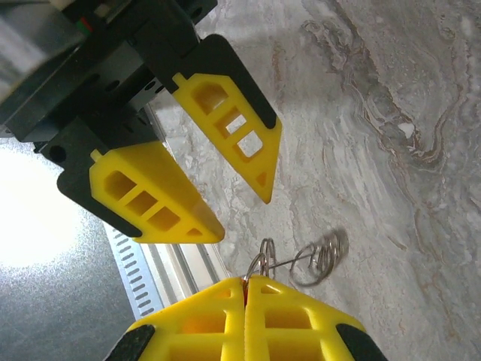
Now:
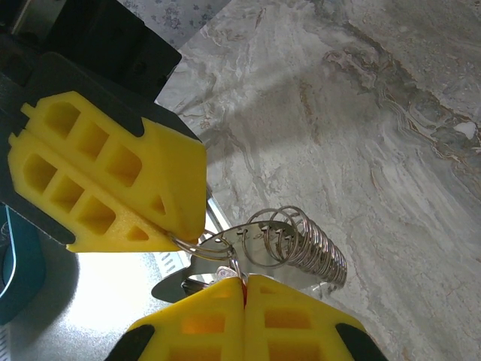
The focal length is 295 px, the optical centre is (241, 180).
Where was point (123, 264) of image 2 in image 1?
[53, 195]
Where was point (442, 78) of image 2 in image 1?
[399, 78]
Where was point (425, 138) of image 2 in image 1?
[374, 128]
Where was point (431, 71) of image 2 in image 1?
[392, 69]
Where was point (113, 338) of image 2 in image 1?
[35, 270]
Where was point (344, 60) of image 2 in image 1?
[321, 34]
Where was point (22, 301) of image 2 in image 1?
out of view
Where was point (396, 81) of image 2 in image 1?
[362, 69]
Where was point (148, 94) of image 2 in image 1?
moved
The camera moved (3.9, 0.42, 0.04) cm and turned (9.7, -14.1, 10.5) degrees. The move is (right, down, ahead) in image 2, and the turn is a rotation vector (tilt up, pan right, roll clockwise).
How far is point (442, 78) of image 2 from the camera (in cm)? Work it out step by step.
Match in image 1: (399, 78)
Lens distortion: small
With the camera's turn undone = (399, 78) rotated by (-9.7, 14.1, -10.5) degrees = (474, 82)
Parallax in x = 474 − 442 = 32 px
Pixels from centre = 474 − 241 = 233 px
Depth = (focal length × move right − pixels from centre × move ahead) ÷ parallax = (295 × 3.9 − 233 × 0.04) ÷ 32 = (1150.5 − 9.32) ÷ 32 = 1141.18 ÷ 32 = 35.7 cm
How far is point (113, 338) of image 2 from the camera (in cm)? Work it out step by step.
Match in image 1: (35, 270)
Lens distortion: small
With the camera's turn undone = (35, 270) rotated by (-9.7, 14.1, -10.5) degrees = (140, 342)
Parallax in x = 140 − 113 = 27 px
Pixels from centre = 140 − 241 = -101 px
Depth = (focal length × move right − pixels from centre × move ahead) ÷ parallax = (295 × 3.9 − (-101) × 0.04) ÷ 27 = (1150.5 − (-4.04)) ÷ 27 = 1154.54 ÷ 27 = 42.8 cm
